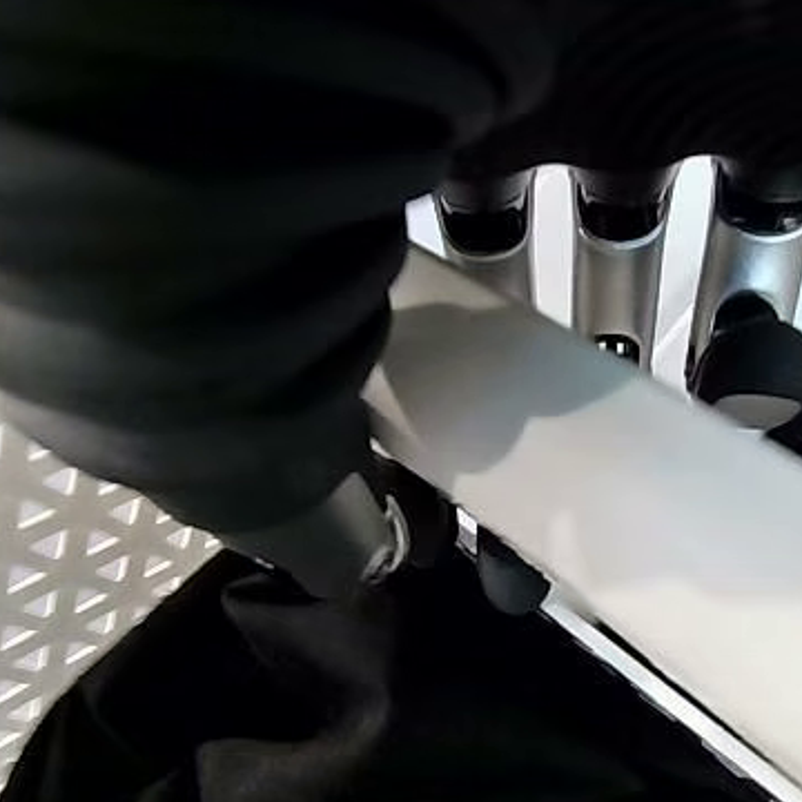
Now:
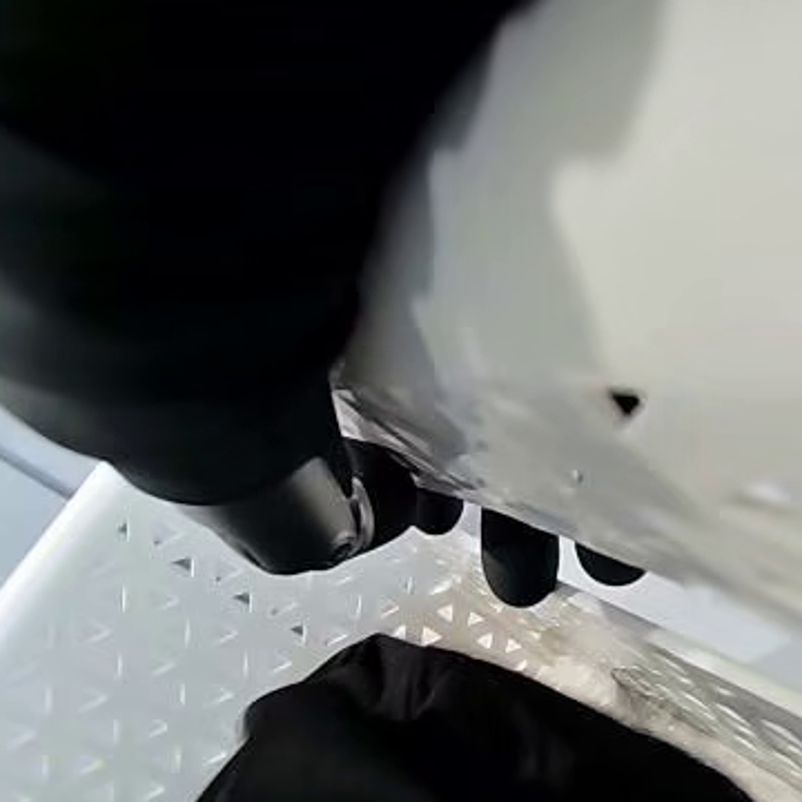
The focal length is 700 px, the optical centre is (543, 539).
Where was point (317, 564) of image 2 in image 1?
on the gripper
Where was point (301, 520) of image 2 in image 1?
on the gripper
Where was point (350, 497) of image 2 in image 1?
on the gripper
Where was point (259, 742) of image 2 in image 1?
on the gripper
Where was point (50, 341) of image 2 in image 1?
on the gripper
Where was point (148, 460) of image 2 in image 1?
on the gripper
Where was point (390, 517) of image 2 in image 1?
on the gripper
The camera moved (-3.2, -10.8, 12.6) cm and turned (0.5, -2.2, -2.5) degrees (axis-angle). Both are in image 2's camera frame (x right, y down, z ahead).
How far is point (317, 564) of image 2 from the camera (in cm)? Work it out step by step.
Same point in image 1: it moves with the camera, so can't triangulate
Estimated depth: about 9.1 cm
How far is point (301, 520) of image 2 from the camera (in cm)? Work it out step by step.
Same point in image 1: it moves with the camera, so can't triangulate
Estimated depth: about 8.1 cm
